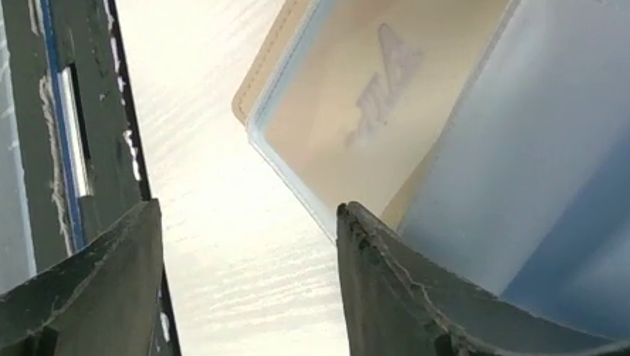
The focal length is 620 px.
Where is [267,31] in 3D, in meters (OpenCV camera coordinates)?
(-0.016, -0.049, 0.203)

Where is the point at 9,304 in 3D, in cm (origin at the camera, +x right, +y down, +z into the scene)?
(-4.2, 1.8, 8.2)

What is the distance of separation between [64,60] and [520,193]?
0.830ft

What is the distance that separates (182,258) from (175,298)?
18 millimetres

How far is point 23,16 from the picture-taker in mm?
337

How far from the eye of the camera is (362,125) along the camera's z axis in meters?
0.166

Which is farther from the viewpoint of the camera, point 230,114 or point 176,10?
point 176,10

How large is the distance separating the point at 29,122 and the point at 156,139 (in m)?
0.127

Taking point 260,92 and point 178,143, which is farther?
point 178,143

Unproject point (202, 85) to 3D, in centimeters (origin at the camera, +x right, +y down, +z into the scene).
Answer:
(-4.3, -3.5, 22.8)

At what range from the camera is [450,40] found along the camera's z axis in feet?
0.488

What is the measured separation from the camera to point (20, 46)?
0.340 m

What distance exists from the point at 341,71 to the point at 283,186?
4.8 cm

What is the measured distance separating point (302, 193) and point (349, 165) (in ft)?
0.076

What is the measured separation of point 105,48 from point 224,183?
0.108m

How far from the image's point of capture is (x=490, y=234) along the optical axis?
0.146 m

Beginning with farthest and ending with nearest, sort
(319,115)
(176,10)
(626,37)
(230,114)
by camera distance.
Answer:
1. (176,10)
2. (230,114)
3. (319,115)
4. (626,37)

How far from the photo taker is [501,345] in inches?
2.69

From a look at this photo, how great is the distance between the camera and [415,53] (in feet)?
0.507

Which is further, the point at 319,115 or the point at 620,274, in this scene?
the point at 319,115

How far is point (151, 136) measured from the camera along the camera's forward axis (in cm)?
25.4

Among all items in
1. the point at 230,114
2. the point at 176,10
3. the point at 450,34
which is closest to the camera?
the point at 450,34

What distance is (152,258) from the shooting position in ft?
0.423
